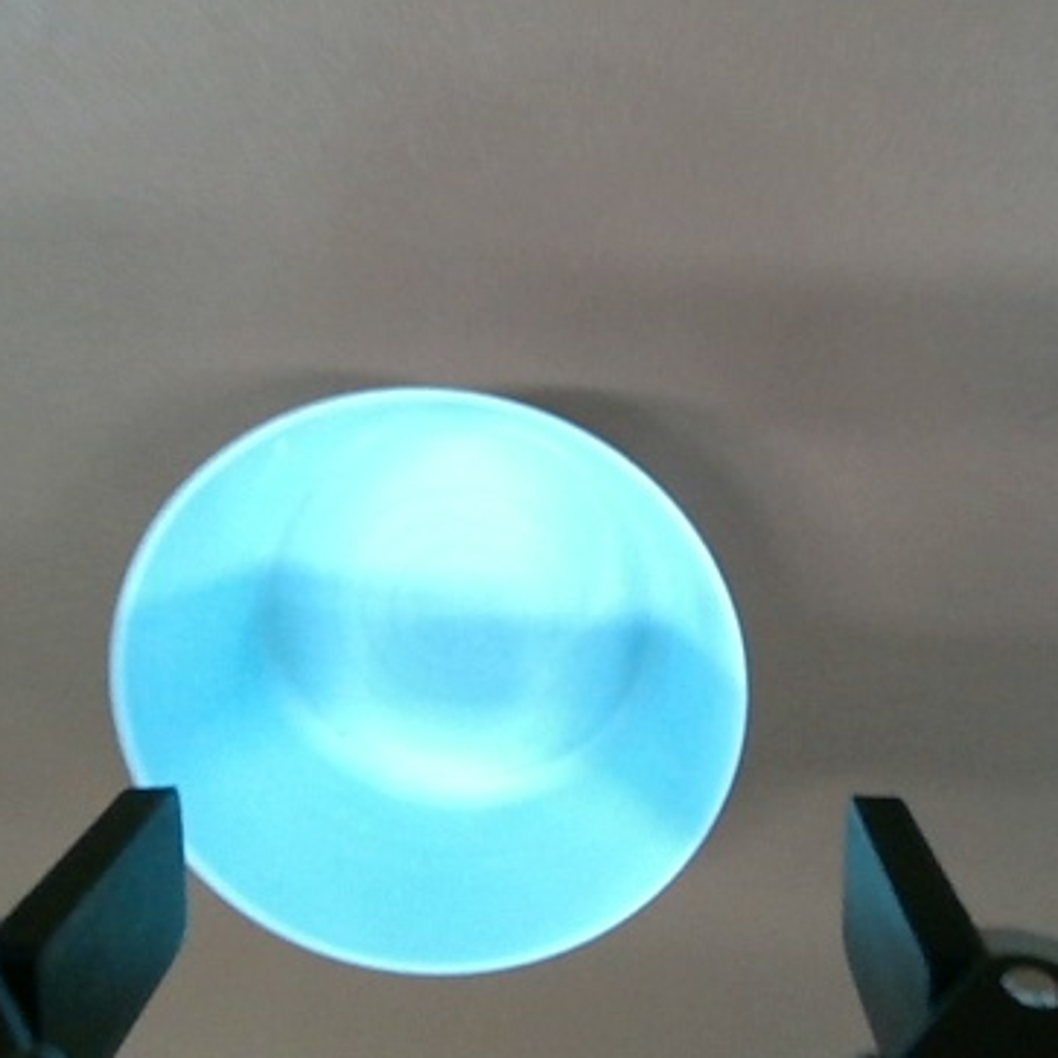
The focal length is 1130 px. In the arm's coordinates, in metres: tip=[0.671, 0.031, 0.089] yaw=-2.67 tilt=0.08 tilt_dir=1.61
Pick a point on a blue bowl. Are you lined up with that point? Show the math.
Blue bowl: at (432, 668)
Going straight down, the gripper lands at: (559, 605)
Offset right in the image ≈ -0.028 m
Offset up in the image ≈ -0.016 m
Image right, in the arm's axes = (cos(yaw), sin(yaw)) = (cos(-2.67), sin(-2.67)) = (-0.891, -0.454)
Image up, in the arm's axes = (-sin(yaw), cos(yaw)) = (0.454, -0.891)
Move = offset right * image right + offset up * image up = -0.028 * (-0.891, -0.454) + (-0.016) * (0.454, -0.891) = (0.018, 0.027) m
Goal = tip + move = (0.671, 0.031) + (0.018, 0.027) = (0.689, 0.058) m
Distance to move = sqrt(0.018^2 + 0.027^2) = 0.032 m
Lined up (within 0.02 m)? 0.032 >= 0.02, so no
